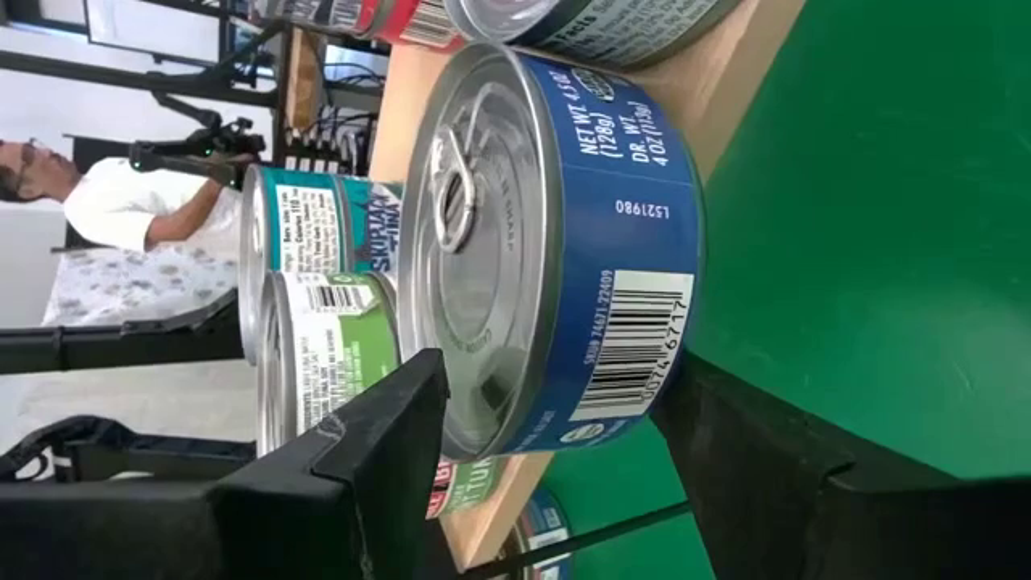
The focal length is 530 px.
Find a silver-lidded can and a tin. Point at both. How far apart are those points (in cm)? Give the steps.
Silver-lidded can: at (621, 34), depth ≈ 9.6 cm
Tin: at (553, 202), depth ≈ 8.2 cm
Offset across the image ≈ 3.6 cm
Depth offset = 9.6 - 8.2 = 1.4 cm
Straight-line distance = √(offset across the image² + depth offset²) = √(3.6² + 1.4²) = 3.9 cm
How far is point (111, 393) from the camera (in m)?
2.603
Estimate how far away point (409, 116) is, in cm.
23.1
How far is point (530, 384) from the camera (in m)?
0.088
